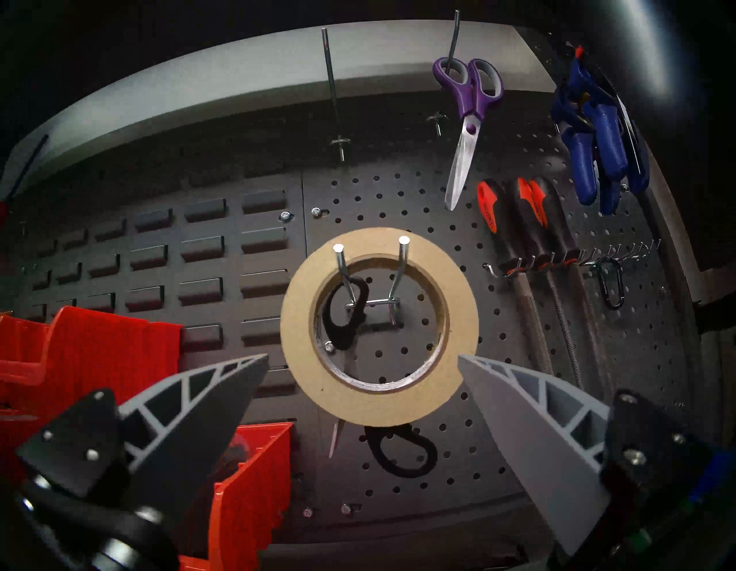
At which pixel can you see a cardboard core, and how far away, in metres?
(378, 325), 0.281 metres

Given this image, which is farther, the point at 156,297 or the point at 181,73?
the point at 181,73

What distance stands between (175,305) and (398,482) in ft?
0.96

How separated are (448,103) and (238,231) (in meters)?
0.33

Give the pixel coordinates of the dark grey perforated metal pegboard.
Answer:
(499, 353)

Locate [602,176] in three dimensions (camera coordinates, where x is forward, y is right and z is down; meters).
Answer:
(0.263, 0.263, -0.117)

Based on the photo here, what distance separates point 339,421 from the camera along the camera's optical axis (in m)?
0.25

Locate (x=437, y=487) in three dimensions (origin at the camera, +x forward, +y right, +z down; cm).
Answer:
(23.7, 6.9, 18.9)

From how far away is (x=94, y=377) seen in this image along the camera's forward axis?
159 mm

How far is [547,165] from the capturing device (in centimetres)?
33.3

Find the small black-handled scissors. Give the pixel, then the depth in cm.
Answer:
[345,316], 28.5 cm

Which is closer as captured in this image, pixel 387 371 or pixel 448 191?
pixel 448 191

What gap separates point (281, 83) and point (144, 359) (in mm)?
569

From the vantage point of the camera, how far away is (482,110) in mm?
249

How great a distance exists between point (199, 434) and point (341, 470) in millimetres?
222

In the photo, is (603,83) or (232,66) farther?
(232,66)

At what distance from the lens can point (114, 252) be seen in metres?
0.31

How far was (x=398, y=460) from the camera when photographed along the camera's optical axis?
0.25 metres

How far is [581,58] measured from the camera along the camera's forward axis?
0.791 feet

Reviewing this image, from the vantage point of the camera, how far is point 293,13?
0.38 metres
